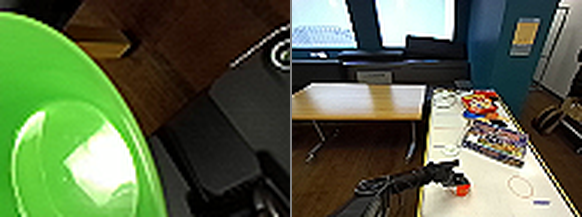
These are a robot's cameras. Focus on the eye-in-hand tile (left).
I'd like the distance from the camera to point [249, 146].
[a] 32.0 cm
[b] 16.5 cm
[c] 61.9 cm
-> [c]
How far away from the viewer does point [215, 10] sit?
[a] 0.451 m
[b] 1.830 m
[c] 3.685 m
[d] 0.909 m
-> [d]
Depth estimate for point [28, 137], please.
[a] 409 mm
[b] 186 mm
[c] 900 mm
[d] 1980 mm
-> [b]
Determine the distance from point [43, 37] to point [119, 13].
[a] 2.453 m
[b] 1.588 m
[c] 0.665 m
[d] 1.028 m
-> [d]
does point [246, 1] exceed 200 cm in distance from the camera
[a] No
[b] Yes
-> [a]
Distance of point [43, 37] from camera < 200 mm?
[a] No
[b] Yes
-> [b]
